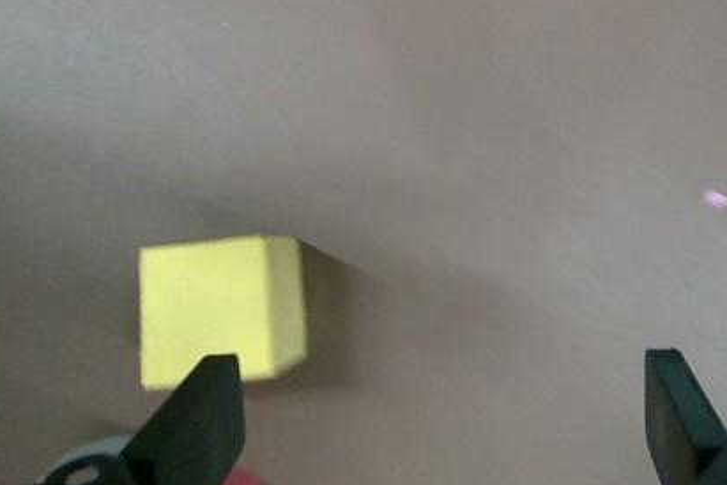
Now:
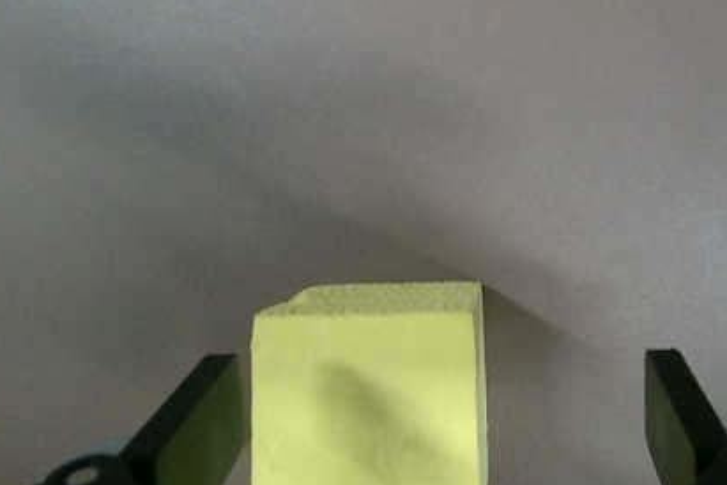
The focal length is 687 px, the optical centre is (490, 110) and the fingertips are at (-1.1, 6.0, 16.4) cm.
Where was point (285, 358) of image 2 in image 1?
[159, 272]
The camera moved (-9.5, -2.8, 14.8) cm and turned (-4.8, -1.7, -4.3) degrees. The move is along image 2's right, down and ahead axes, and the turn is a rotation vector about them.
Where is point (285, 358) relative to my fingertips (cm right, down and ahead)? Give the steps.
Match in image 1: (159, 272)
Lens distortion: small
With the camera's turn undone = (159, 272) rotated by (4.8, 1.7, 4.3) degrees = (180, 187)
Parallax in y = 187 - 358 = -171 px
Pixels from centre = 187 - 110 = 77 px
Depth = (focal length * move down - pixels from centre * move ahead) / parallax = (687 * (-2.8) - 77 * 14.8) / (-171) = (-1923.6 - 1139.6) / (-171) = -3063.2 / (-171) = 17.9 cm
Right of the camera = (x - centre x) * depth / focal length = (285 - 490) * 17.9 / 687 = -5.3 cm
Down from the camera = (y - centre y) * depth / focal length = (358 - 110) * 17.9 / 687 = 6.5 cm
Offset = (right, down, depth) - fingertips = (-5.3, 6.5, 17.9) - (-1.1, 6.0, 16.4) = (-4.2, 0.5, 1.5) cm
Is that point where the fingertips would close? maybe
